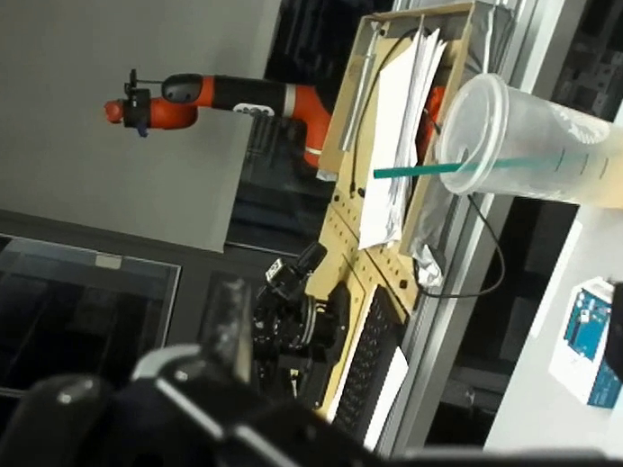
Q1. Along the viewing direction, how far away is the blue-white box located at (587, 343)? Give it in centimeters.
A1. 57.8

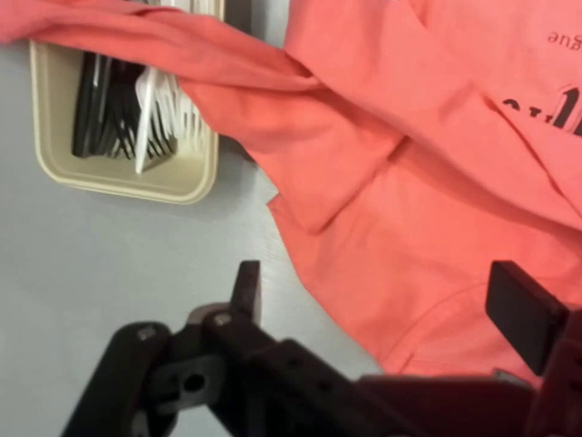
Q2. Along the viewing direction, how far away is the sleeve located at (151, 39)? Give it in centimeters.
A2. 27.7

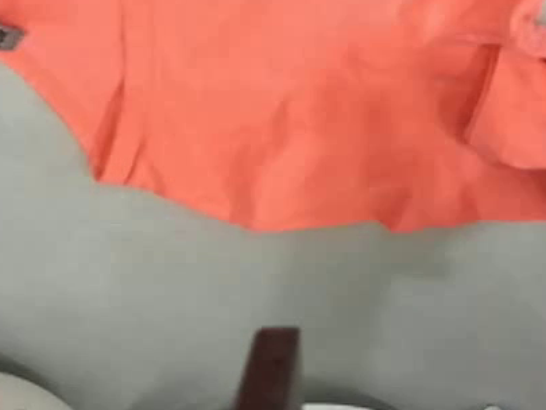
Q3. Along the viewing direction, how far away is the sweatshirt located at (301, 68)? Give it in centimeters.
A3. 47.1

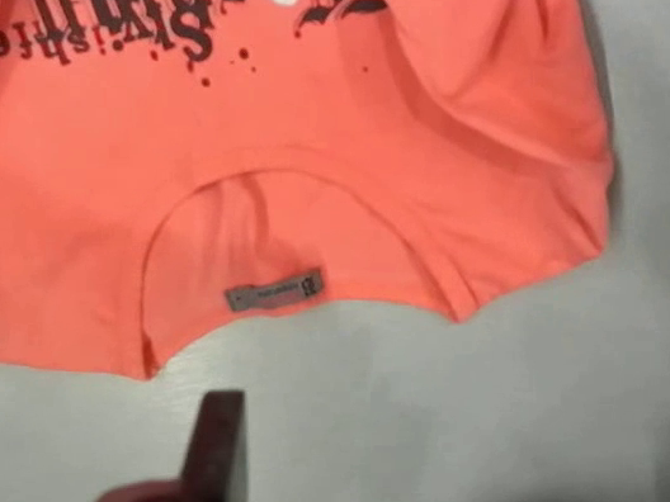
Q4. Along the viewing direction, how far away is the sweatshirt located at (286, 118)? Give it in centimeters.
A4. 46.5

